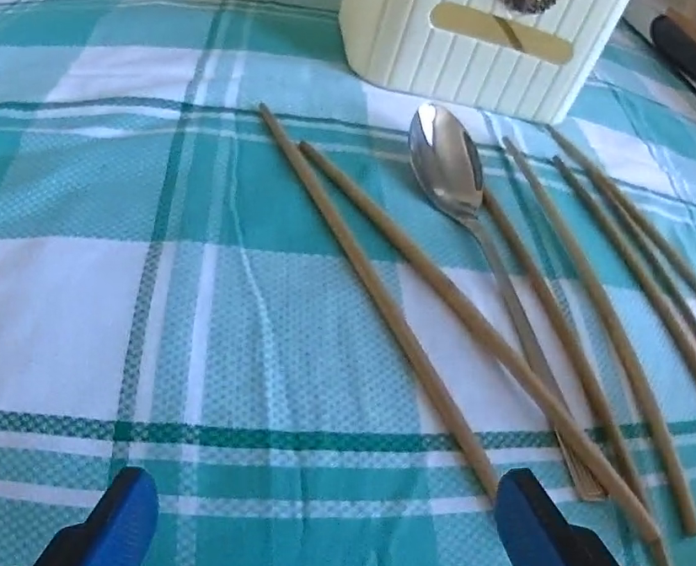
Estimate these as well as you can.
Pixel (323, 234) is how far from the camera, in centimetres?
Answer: ~21.7 cm.
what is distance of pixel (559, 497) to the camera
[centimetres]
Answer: ~16.5 cm.
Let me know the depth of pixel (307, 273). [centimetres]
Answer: ~20.2 cm.
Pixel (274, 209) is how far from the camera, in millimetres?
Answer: ~219 mm.
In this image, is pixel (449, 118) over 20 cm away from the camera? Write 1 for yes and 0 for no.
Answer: 1
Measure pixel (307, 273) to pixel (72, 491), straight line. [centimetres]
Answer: ~11.7 cm.
